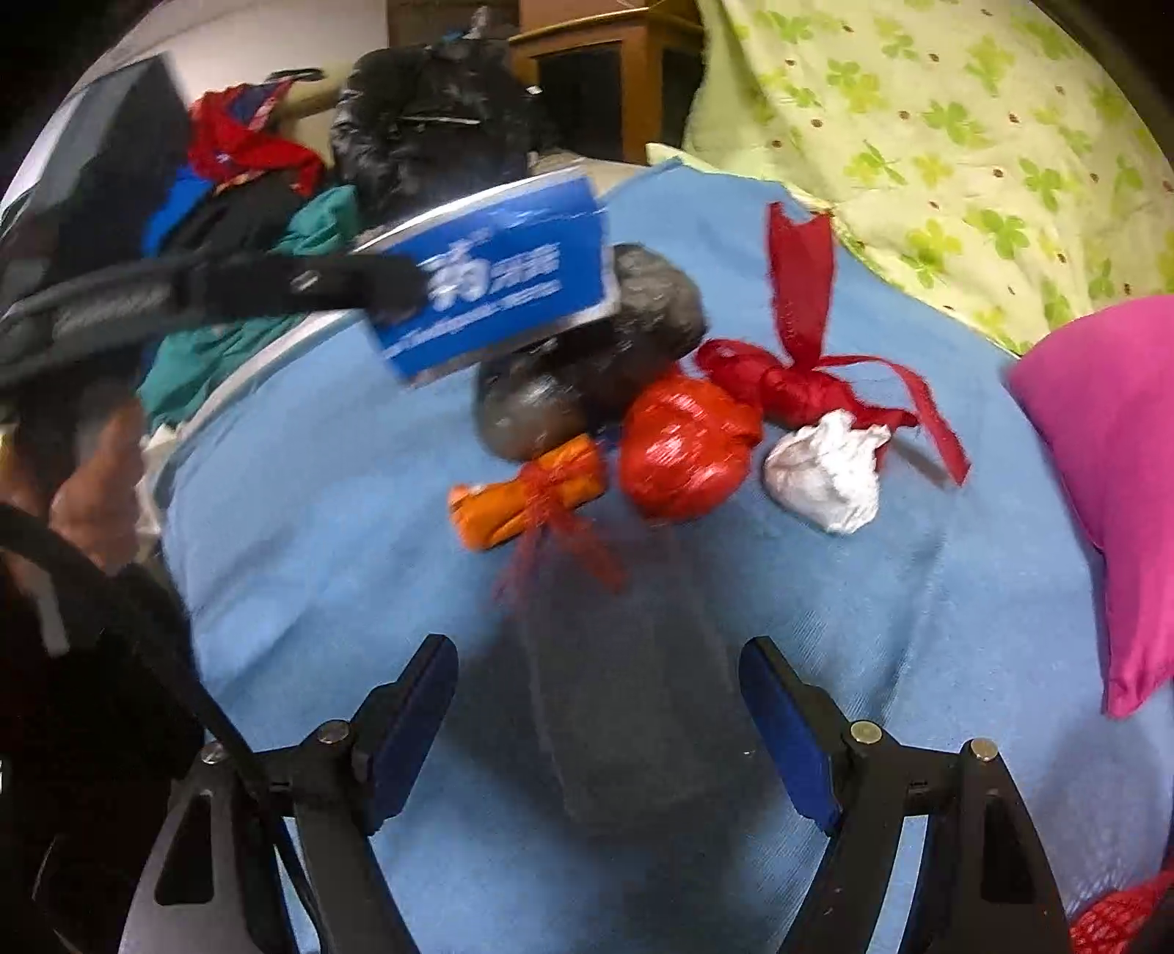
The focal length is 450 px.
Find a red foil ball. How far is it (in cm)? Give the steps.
Location: (687, 448)
Endpoints: (624, 417), (740, 486)
Size in pixels = √((740 - 624)² + (486 - 417)²) = 135 px
True size ≈ 5.7 cm
Distance from the camera = focal length × true size / size in pixels = 450 × 5.7 / 135 = 19.0 cm
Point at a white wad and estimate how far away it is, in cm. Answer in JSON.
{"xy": [826, 478], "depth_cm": 15.9}
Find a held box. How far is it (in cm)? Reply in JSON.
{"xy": [500, 279], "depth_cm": 13.0}
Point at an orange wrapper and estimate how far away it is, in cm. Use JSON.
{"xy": [529, 492], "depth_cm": 18.9}
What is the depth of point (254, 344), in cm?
38.9
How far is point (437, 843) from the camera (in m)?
0.109
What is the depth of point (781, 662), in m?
0.095
